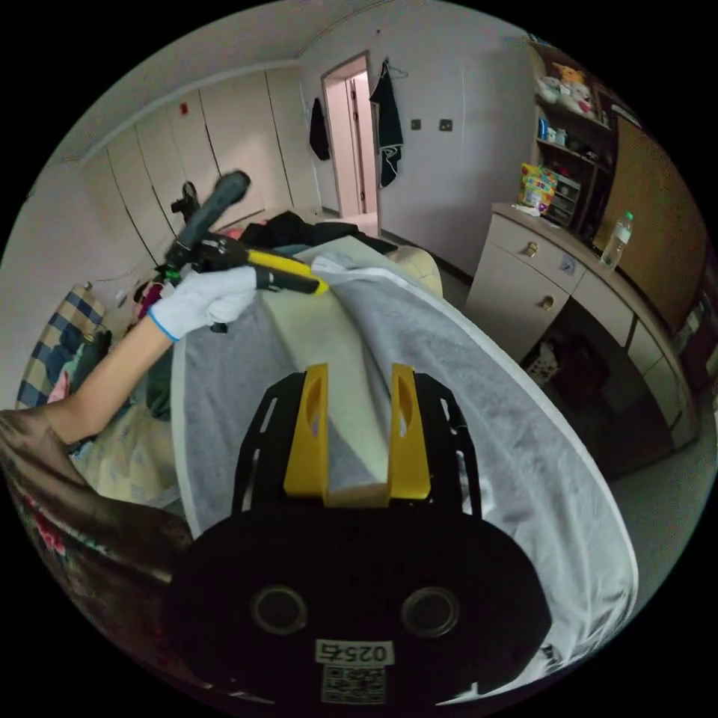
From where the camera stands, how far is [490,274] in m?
0.78

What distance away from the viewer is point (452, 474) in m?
0.06

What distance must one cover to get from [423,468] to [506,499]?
0.17 metres

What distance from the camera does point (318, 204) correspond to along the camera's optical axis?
2.66 meters

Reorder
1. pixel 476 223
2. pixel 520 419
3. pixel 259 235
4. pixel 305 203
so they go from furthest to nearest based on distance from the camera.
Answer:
1. pixel 305 203
2. pixel 476 223
3. pixel 259 235
4. pixel 520 419

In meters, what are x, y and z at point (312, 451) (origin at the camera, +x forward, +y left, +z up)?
(0.070, 0.017, -0.030)

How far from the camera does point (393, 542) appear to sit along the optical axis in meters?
0.04

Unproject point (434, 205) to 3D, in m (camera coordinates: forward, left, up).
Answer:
(1.266, -0.575, 1.236)

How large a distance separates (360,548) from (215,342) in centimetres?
34.5

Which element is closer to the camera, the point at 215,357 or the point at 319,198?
the point at 215,357

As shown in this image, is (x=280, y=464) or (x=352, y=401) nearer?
(x=280, y=464)

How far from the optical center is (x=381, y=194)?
1626 millimetres

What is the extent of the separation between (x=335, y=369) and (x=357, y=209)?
2998mm

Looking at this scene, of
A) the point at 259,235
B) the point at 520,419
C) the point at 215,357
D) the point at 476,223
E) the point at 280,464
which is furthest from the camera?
the point at 476,223

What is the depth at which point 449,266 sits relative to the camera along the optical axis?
1.54m

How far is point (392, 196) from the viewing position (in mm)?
1539

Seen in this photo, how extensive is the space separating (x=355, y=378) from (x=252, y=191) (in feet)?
11.00

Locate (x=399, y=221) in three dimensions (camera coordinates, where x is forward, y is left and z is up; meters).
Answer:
(1.679, -0.375, 1.372)

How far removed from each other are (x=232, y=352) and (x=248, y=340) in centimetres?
3.0

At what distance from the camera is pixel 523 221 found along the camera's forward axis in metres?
0.51

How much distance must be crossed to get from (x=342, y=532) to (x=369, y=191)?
3.06 m

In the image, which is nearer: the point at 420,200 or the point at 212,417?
the point at 212,417

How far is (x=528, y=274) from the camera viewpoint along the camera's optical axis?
61.8 cm
